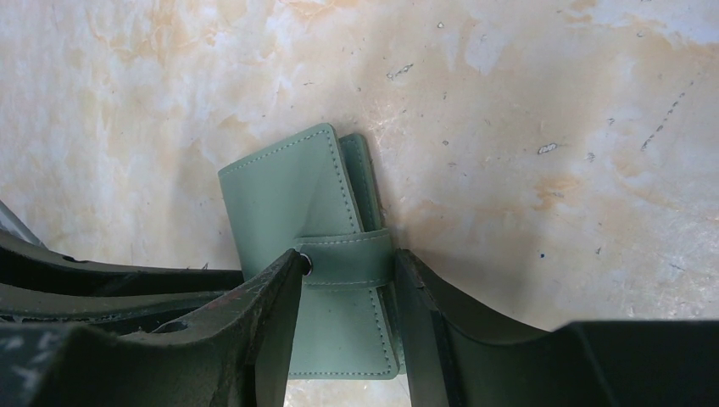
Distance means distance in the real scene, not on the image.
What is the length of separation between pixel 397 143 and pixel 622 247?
3.38 inches

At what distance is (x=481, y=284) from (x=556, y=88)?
74 millimetres

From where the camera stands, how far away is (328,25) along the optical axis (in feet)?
0.525

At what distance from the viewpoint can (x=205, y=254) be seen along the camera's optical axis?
0.217 meters

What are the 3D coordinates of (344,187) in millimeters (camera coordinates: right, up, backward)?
(-6, 7, -146)

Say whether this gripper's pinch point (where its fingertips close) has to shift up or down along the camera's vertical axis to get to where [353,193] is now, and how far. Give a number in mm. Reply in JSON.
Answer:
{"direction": "up", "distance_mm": 25}

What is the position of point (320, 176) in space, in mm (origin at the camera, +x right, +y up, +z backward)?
(-16, 12, -150)

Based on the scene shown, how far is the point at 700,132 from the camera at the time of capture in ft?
0.340

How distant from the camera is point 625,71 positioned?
0.111 meters

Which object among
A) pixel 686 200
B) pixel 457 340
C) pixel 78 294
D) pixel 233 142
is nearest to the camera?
pixel 457 340

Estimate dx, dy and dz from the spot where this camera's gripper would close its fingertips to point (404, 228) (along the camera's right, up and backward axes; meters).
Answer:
(0.023, 0.011, -0.003)

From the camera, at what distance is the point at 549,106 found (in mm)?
122

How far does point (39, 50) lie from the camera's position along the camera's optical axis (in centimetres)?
29.4

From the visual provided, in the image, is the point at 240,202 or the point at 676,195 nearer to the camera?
the point at 676,195

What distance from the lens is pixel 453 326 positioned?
7.3 cm

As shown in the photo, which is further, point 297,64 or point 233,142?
point 233,142

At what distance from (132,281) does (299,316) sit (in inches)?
2.94

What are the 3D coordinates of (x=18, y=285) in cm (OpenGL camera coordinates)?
(-13.0, -3.0, -13.8)

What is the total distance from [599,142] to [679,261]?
0.043 m

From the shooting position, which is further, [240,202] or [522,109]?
[240,202]

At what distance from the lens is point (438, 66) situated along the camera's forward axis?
0.455ft

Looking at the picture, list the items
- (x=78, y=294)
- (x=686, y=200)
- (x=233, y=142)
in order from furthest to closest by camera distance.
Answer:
(x=233, y=142), (x=78, y=294), (x=686, y=200)

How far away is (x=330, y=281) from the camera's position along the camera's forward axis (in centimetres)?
14.9

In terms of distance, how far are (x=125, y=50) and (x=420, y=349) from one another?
0.259 metres

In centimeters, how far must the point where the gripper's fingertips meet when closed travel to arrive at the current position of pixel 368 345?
3.7

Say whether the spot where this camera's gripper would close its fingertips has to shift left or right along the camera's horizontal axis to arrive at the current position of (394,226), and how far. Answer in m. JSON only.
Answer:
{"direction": "right", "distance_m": 0.019}

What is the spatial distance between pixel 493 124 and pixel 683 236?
66 millimetres
